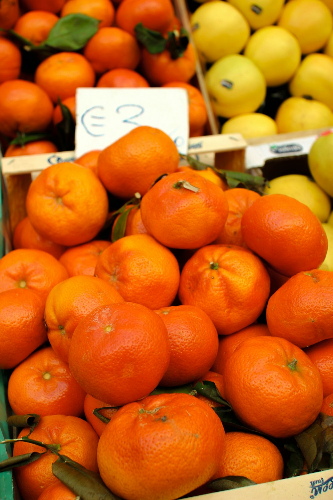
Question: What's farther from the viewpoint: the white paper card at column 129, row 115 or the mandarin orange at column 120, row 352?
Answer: white paper card

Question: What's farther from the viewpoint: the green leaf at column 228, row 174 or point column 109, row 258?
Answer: green leaf at column 228, row 174

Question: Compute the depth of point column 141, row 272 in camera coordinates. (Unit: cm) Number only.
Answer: 40.9

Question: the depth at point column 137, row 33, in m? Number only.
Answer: 0.659

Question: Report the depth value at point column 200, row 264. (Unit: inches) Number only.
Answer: 16.6

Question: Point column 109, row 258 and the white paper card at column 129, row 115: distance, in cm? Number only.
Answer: 21.7

